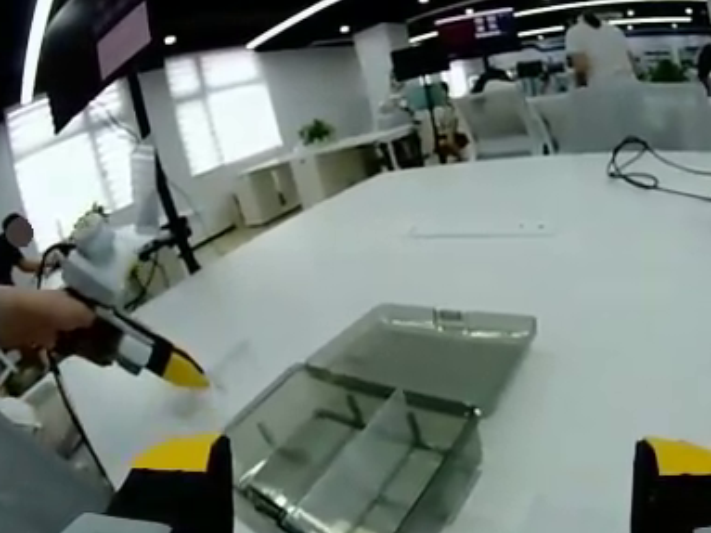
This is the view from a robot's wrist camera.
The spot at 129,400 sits 43 centimeters from the camera.
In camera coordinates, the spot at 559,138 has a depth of 166 centimeters.
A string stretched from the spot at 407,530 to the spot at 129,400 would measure 42 centimeters.
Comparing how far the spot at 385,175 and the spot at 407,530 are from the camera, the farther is the spot at 385,175.
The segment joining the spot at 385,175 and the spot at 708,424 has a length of 126 centimeters.
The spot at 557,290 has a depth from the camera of 38 centimeters.
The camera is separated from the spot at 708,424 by 16 centimeters.
